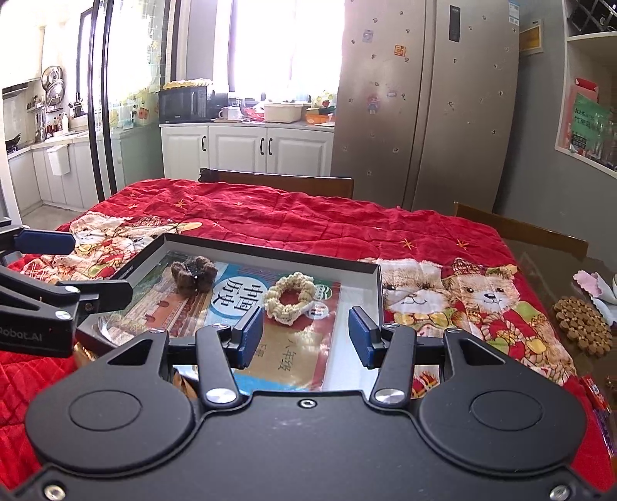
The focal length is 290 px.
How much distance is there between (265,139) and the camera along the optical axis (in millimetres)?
1763

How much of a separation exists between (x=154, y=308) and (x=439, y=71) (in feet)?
4.616

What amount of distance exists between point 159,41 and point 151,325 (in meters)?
2.450

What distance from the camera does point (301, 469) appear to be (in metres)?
0.036

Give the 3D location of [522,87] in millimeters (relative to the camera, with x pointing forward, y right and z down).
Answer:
(1005, 1114, -806)

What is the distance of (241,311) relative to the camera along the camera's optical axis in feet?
1.037

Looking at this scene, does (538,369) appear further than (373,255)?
No

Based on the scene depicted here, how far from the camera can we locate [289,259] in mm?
377

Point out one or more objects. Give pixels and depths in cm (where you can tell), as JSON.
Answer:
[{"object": "beaded mat", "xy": [582, 328]}, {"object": "cream scrunchie", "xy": [291, 301], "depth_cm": 33.3}, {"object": "glossy book cover", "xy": [278, 347], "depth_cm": 27.6}]

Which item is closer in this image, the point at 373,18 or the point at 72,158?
the point at 373,18

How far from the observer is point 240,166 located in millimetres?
1882

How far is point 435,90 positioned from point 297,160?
0.964 metres

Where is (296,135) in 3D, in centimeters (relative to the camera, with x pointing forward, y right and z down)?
(171.3, -6.5, -67.5)

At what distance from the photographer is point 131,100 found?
1.667 m

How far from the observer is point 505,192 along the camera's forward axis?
1.252 meters

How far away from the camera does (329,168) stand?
1765 millimetres

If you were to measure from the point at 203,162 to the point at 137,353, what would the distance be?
6.820ft

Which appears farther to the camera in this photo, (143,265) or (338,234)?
(338,234)
